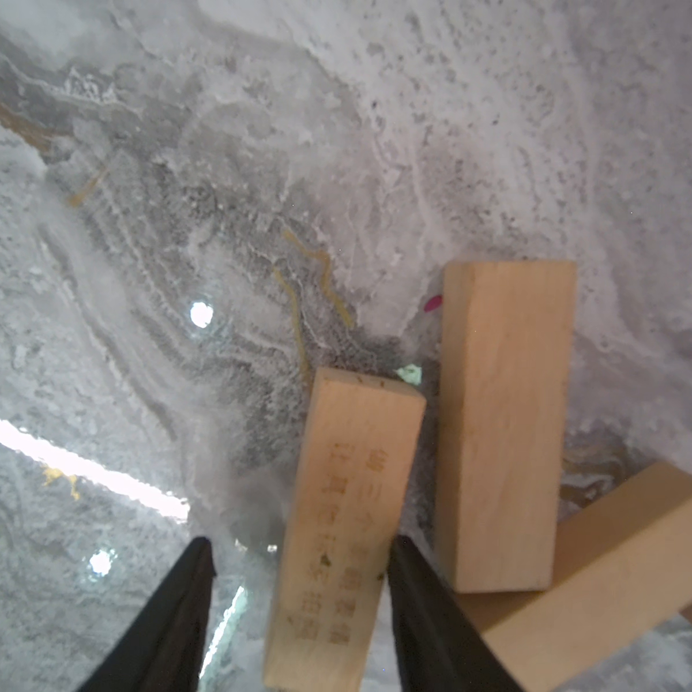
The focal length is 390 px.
What would the plain wood block at (503, 420) measure tip to tip? Round it.
=> ~7 centimetres
Between the engraved wood block at (341, 527) and the bench at (41, 240), what's the distance? Round it.
=> ~10 centimetres
